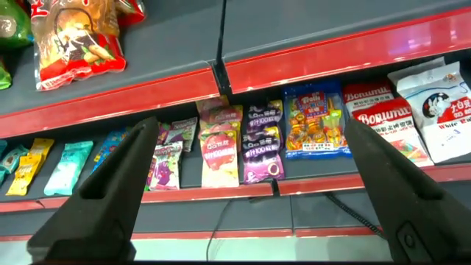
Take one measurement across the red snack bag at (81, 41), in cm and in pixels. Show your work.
Physical size ≈ 13.2 cm
Opposite edges: (35, 45), (117, 38)
Apparent size = √((117 - 35)² + (45 - 38)²) = 82 px
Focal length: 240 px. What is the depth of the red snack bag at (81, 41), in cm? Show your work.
Depth = focal length · physical size / apparent size = 240 · 13.2 / 82 = 38.6 cm
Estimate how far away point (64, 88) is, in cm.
39.7
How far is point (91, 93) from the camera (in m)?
0.370
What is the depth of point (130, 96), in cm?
35.8
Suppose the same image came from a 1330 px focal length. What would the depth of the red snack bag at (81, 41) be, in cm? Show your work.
Depth = focal length · physical size / apparent size = 1330 · 13.2 / 82 = 214.1 cm
